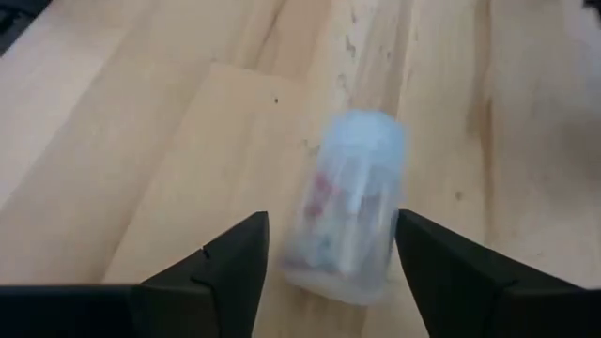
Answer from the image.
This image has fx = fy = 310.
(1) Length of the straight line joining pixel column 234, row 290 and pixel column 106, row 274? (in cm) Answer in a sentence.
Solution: The estimated distance from pixel column 106, row 274 to pixel column 234, row 290 is 7.1 cm.
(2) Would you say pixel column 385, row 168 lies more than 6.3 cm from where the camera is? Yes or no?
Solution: yes
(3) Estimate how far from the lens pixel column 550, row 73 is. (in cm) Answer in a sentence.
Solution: From the viewpoint of this photo, pixel column 550, row 73 is 17.5 cm away.
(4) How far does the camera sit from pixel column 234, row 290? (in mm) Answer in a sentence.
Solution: In this image, the depth of pixel column 234, row 290 is roughly 69 mm.
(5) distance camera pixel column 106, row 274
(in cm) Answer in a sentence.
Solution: From where the picture was taken, pixel column 106, row 274 is about 11.0 cm away.
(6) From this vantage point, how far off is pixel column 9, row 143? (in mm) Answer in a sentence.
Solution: The range from the camera to pixel column 9, row 143 is 128 mm.
